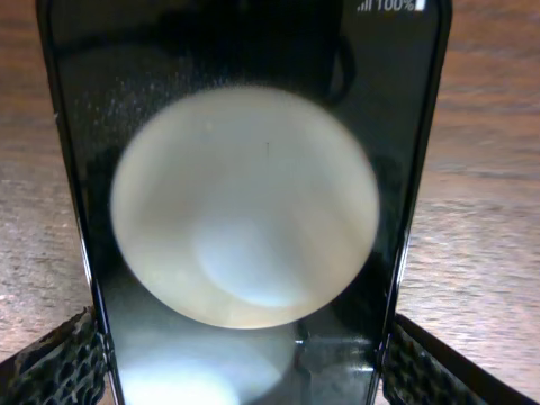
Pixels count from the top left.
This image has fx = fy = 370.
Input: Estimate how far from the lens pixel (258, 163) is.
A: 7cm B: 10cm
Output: A
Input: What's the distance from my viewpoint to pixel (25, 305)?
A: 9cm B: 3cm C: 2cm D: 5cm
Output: A
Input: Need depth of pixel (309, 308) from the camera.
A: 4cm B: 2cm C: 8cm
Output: C
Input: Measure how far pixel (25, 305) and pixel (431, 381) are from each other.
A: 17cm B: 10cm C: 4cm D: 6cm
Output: B
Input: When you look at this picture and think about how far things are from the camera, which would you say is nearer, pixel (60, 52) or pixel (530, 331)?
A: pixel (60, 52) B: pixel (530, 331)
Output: A
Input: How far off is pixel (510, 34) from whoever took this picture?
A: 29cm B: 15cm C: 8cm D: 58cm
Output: C
